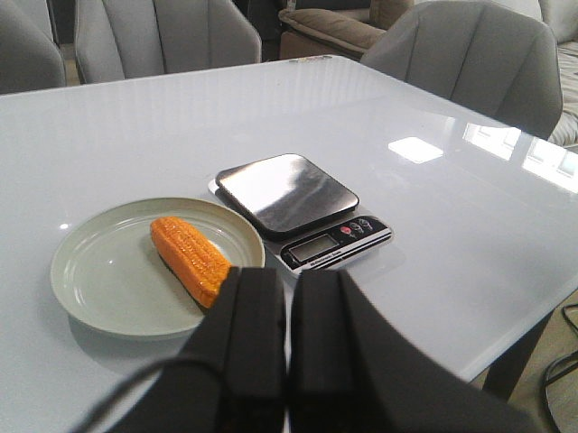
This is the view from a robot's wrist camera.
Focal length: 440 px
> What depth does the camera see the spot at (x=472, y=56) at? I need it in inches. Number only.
43.3
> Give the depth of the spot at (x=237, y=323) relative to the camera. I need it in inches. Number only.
3.4
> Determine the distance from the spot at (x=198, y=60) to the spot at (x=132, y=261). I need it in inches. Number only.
36.0
